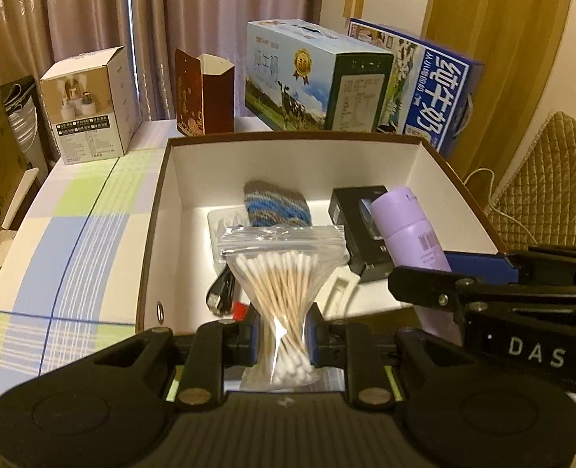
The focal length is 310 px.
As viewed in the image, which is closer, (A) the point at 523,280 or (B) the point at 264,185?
(A) the point at 523,280

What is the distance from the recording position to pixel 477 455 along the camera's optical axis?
36 mm

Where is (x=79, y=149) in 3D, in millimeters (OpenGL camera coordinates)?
(-374, 152, -446)

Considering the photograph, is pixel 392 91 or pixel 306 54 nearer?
pixel 306 54

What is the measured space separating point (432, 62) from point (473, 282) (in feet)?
1.613

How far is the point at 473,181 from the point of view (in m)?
0.838

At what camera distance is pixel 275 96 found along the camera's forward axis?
1.705ft

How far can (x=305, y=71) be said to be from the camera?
1.383ft

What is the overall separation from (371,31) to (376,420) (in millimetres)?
639

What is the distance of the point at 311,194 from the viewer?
43.0 centimetres

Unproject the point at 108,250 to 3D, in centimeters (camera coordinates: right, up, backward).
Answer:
(-23.6, -2.1, -35.5)

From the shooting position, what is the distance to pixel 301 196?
1.373 feet

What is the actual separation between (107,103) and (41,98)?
1127 mm

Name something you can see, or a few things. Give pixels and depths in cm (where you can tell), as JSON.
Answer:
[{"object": "red-brown open carton", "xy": [203, 94], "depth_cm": 43.3}, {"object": "striped knitted pouch", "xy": [276, 205], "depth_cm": 36.6}, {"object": "cable plug", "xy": [222, 289]}, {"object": "checked tablecloth", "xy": [80, 236], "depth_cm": 36.1}, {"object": "white open box", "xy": [179, 187]}, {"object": "white carton", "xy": [87, 104], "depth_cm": 39.1}]

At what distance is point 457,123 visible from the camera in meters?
0.480

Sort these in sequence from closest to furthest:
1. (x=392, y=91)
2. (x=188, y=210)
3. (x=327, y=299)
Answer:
(x=327, y=299), (x=188, y=210), (x=392, y=91)

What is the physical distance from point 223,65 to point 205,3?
88.2 cm

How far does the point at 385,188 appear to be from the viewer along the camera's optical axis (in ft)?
1.343
